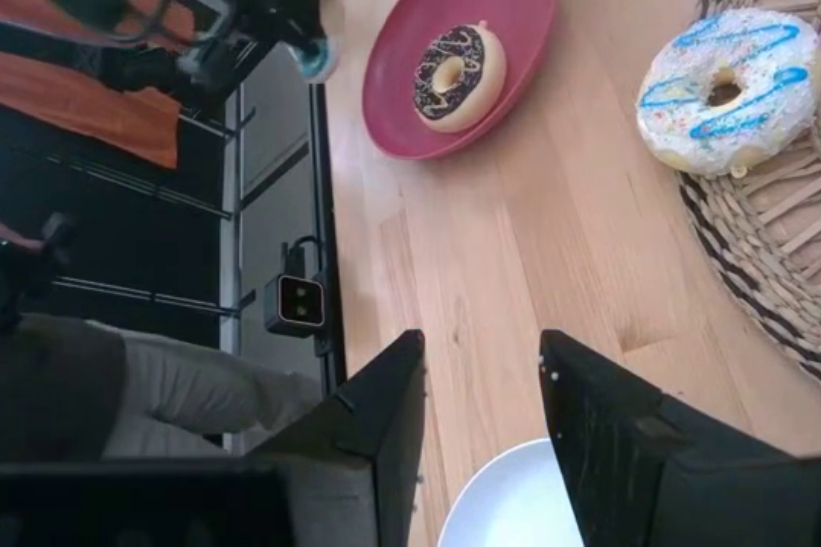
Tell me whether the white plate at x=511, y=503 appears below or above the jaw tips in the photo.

below

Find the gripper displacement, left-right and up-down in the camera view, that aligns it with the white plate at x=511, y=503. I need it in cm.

right: 2.8 cm / down: 17.6 cm

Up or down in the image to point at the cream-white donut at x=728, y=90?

up

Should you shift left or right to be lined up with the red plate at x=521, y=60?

right

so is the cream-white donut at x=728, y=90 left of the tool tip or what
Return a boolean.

false

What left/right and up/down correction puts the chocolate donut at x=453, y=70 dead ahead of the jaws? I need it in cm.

left: 0.5 cm / up: 6.7 cm

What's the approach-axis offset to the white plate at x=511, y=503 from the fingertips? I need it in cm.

12.6 cm

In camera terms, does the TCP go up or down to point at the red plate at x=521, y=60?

up

